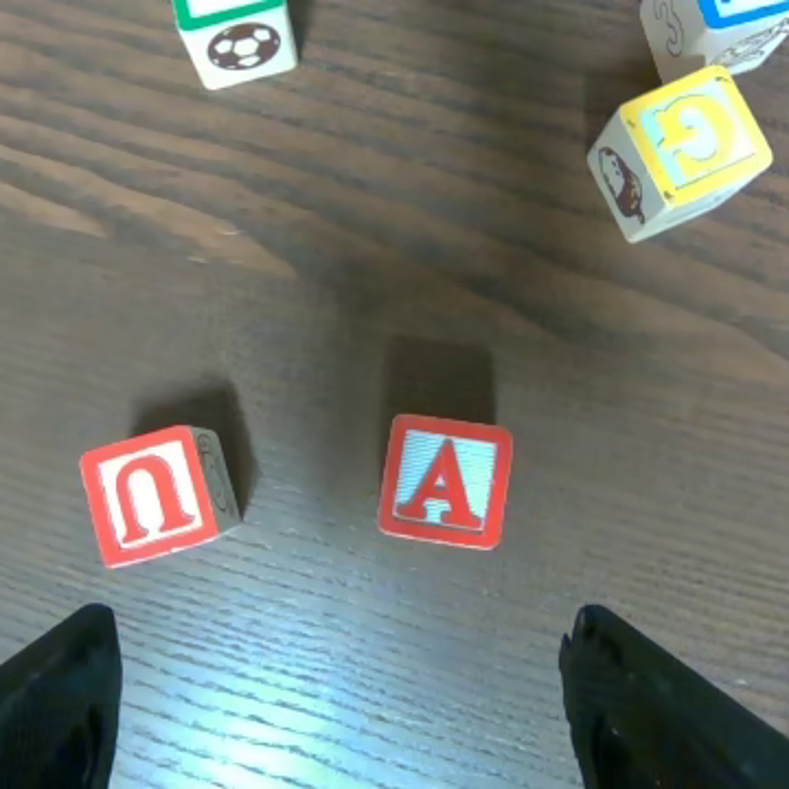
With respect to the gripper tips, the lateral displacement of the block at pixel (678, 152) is 87 millimeters right.
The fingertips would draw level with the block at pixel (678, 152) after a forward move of 117 millimeters.
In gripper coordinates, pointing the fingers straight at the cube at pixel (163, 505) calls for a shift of 43 millimeters left and 31 millimeters down.
